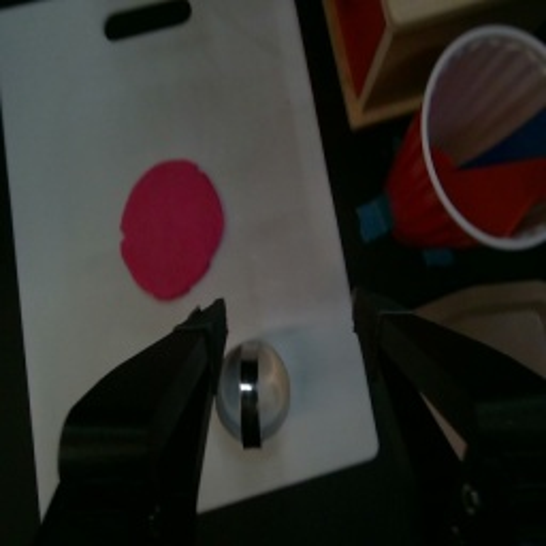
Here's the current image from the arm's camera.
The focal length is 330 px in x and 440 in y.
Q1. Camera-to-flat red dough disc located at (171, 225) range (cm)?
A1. 26.9

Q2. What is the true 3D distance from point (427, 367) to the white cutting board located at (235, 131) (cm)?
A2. 22.9

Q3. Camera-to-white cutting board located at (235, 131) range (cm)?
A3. 27.7

